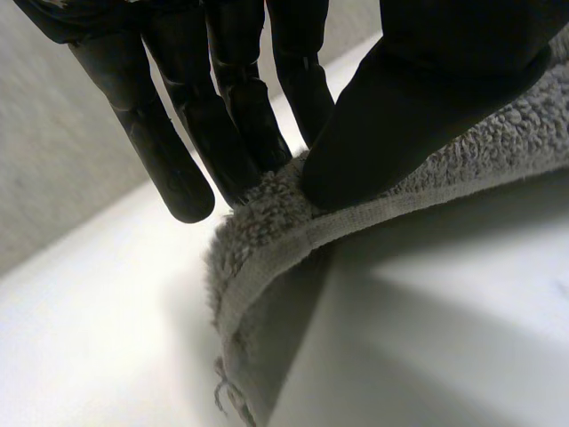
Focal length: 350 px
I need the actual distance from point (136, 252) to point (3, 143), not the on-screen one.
10.3 in

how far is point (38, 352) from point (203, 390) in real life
8.1 in

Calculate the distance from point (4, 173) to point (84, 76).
7.3 in

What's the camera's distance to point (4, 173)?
19.6 in

